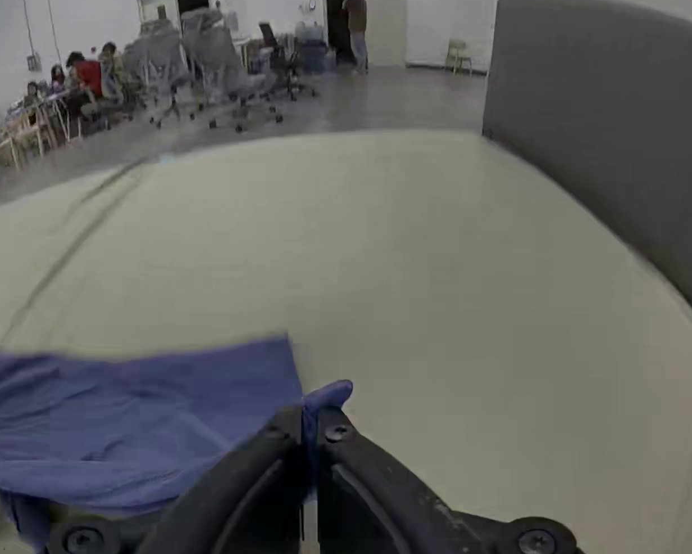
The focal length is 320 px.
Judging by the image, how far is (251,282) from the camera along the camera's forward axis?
1.341 feet

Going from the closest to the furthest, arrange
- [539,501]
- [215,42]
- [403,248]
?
[539,501] < [403,248] < [215,42]

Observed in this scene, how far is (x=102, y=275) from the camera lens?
0.403 metres

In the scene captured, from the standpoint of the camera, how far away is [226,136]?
2276mm

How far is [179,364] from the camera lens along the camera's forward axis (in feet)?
1.025

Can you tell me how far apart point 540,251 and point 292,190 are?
17.97 inches

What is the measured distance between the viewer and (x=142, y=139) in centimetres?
244.4

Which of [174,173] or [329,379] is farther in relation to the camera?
[174,173]

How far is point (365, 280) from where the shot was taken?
16.42 inches

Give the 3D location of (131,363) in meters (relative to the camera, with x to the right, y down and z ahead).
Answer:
(-0.246, 0.102, 0.305)

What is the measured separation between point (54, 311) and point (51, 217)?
369 mm

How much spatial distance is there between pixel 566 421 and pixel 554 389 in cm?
4.1

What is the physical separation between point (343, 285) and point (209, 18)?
251.1cm

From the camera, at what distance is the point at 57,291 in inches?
14.63

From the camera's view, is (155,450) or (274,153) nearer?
(155,450)

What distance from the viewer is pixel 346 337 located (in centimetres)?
35.1

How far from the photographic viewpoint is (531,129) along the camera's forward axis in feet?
2.445

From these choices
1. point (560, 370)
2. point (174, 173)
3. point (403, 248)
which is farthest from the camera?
point (174, 173)

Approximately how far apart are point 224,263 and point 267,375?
19.4cm

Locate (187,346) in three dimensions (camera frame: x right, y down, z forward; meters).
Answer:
(-0.181, 0.080, 0.331)

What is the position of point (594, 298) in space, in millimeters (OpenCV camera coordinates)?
(381, 34, 395)

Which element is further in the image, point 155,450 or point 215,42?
point 215,42

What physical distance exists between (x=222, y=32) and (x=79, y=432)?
8.479 ft
